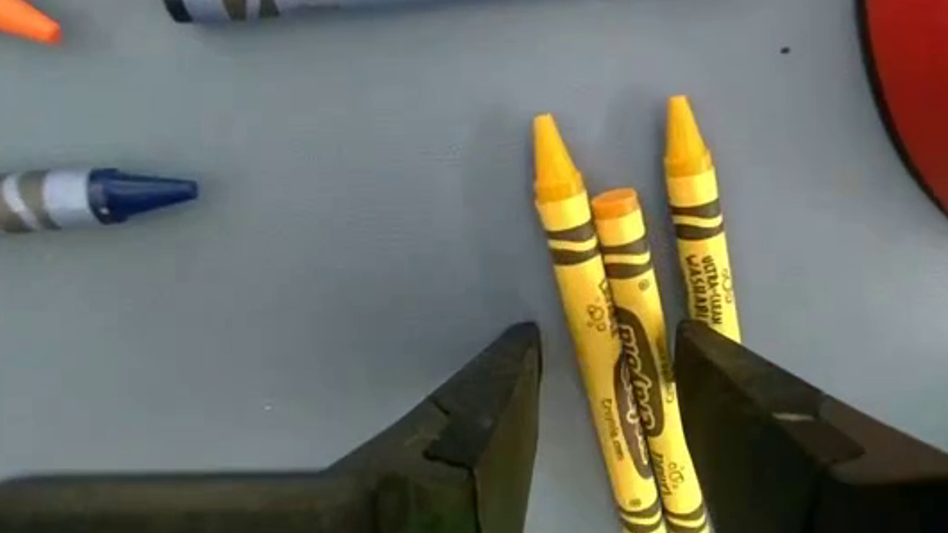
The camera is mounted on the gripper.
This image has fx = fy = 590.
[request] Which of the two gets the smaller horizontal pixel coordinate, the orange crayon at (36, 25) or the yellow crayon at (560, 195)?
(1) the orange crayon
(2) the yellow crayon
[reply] 1
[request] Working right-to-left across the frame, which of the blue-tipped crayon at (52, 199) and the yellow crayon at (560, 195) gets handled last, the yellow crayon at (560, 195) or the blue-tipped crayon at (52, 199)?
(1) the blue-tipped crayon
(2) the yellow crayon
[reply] 1
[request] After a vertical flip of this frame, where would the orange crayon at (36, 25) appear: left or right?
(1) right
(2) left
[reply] 2
